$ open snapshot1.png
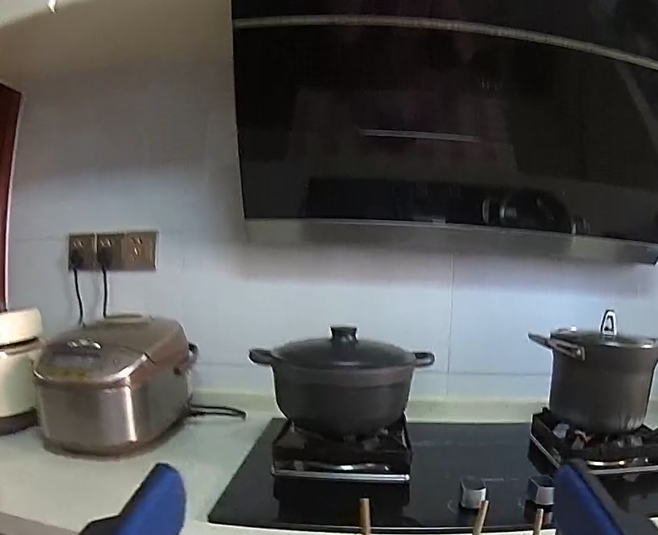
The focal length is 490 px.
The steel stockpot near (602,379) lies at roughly 0.682 m from the camera.
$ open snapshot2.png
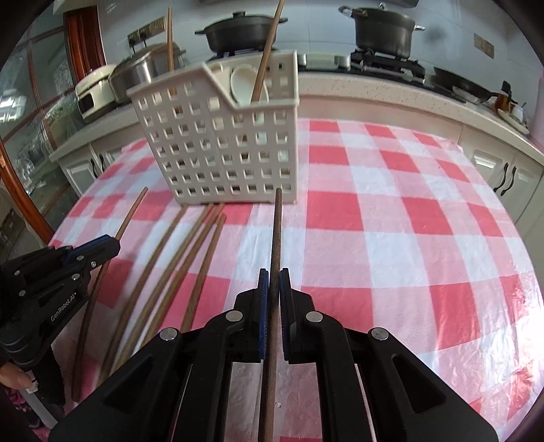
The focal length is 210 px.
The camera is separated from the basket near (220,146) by 0.172 m.
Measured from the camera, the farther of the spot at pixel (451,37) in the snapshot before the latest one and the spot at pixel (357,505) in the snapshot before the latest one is the spot at pixel (451,37) in the snapshot before the latest one.
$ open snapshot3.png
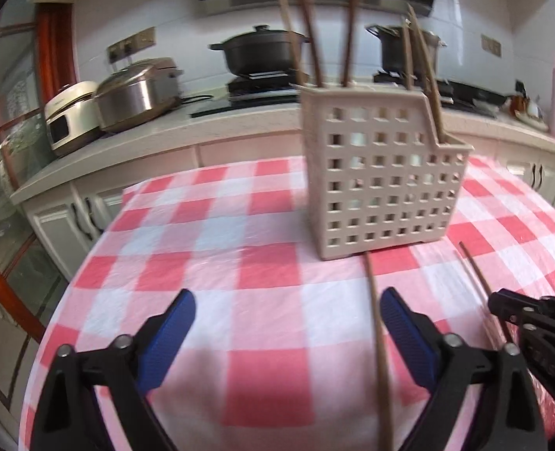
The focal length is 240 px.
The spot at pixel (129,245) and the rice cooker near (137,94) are 0.521 m apart.
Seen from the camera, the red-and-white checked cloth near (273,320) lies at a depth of 0.175 m.
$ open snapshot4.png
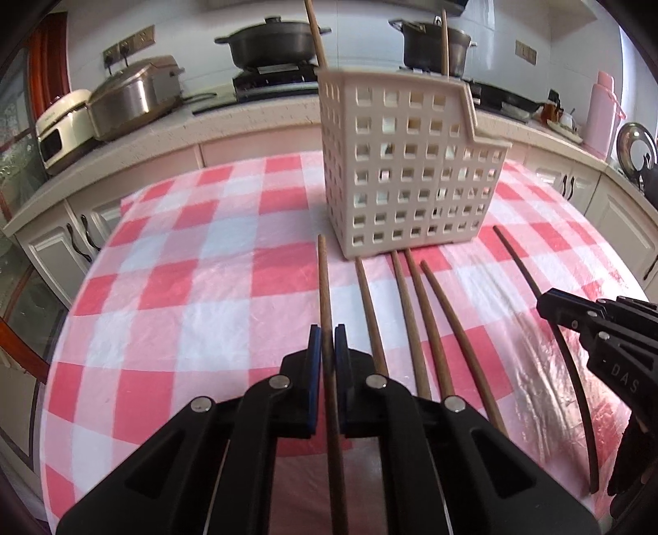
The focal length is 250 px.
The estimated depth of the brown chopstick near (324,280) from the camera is 0.192 m.
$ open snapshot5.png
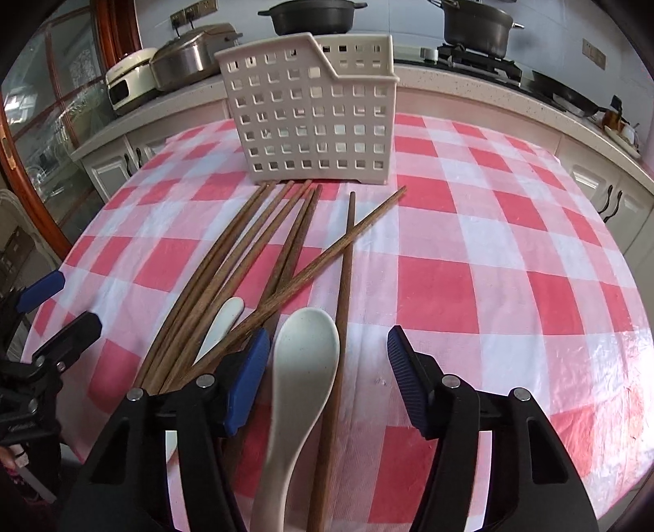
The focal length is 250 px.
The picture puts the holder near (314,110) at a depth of 0.182 m.
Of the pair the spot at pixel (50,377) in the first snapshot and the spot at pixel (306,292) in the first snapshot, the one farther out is the spot at pixel (306,292) in the first snapshot.
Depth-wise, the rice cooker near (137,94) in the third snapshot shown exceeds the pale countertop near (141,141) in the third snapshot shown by 0.136 m.
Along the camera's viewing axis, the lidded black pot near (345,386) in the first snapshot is 0.695 m out.
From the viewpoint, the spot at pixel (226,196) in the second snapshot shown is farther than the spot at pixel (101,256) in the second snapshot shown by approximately 0.083 m.
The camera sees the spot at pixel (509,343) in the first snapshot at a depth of 1.048 m.
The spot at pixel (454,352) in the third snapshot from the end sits 0.056 m from the camera.
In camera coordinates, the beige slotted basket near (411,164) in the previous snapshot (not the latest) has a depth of 0.156 m.
